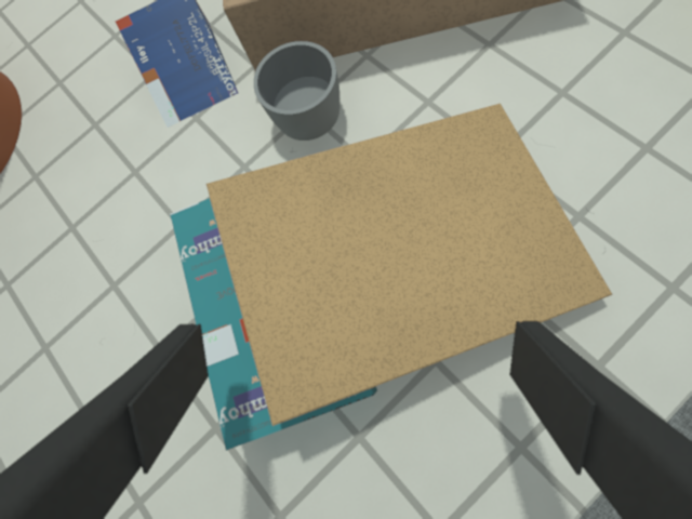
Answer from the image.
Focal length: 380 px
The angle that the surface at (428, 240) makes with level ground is 12 degrees.
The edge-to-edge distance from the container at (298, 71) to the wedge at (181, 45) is 23 millimetres.
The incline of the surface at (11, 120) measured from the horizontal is 88 degrees.
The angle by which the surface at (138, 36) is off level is 22 degrees.
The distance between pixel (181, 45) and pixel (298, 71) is 64 millimetres.
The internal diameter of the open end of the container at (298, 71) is 32 millimetres.
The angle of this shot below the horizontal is 73 degrees.
